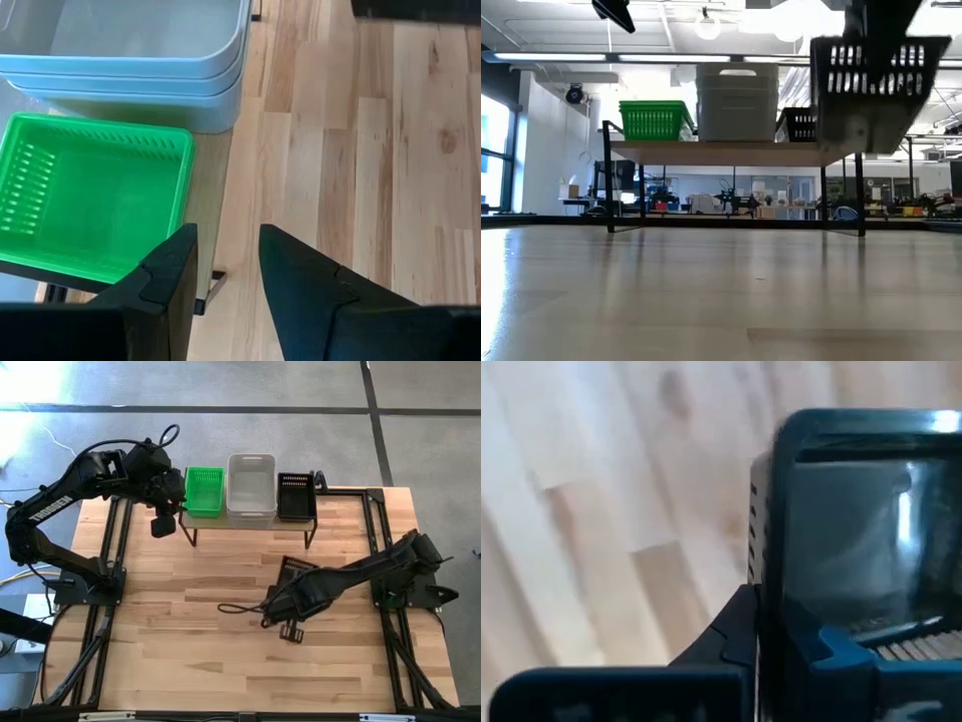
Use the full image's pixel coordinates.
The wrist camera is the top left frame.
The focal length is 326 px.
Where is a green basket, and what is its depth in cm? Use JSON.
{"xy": [82, 195], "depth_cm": 30.4}
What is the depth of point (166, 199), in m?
0.293
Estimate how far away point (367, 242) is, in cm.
39.8
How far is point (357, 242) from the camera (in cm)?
39.9
